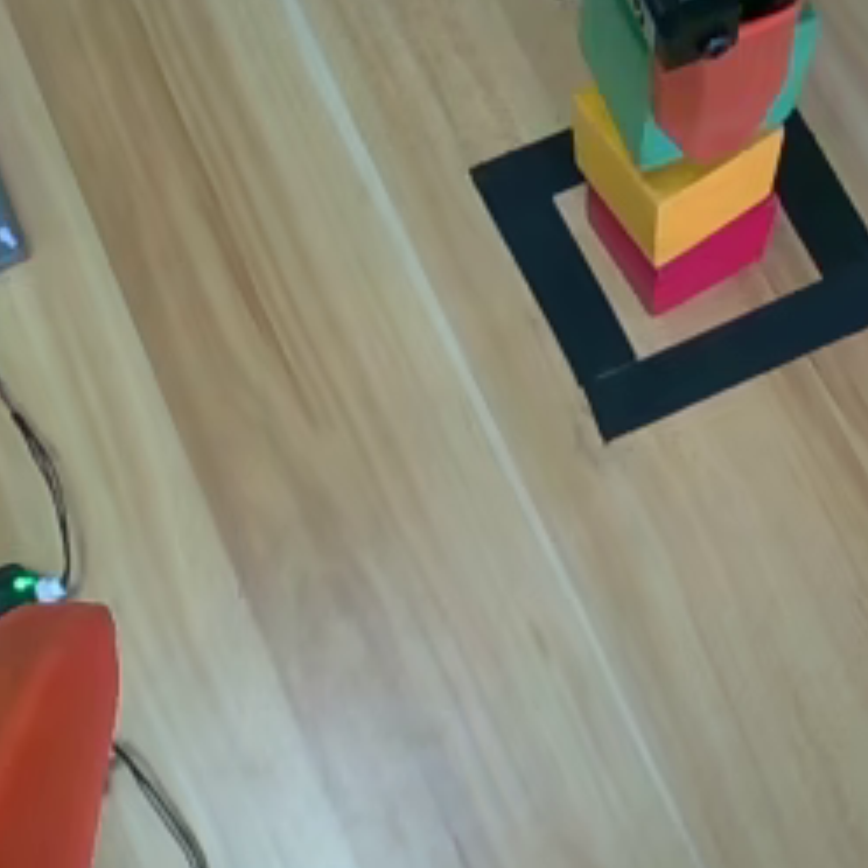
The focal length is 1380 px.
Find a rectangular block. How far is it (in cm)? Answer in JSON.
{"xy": [673, 208], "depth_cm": 36.2}
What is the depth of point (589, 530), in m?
0.413
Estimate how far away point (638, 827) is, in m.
0.394
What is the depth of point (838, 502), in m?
0.408
